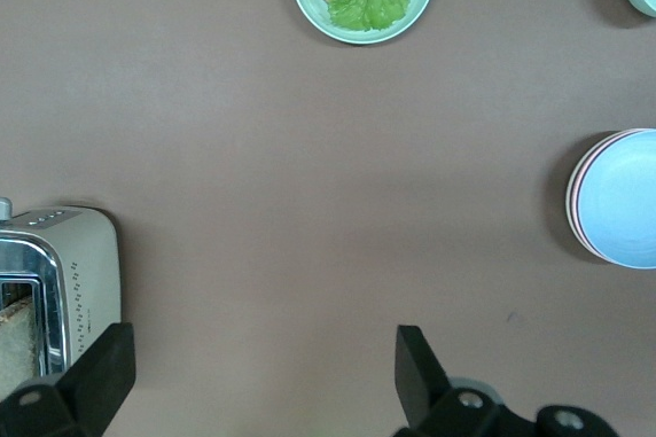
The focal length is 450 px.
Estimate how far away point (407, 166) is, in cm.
66.3
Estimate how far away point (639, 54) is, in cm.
64.0
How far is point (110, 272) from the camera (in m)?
0.642
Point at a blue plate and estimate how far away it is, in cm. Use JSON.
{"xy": [624, 200], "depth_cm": 65.0}
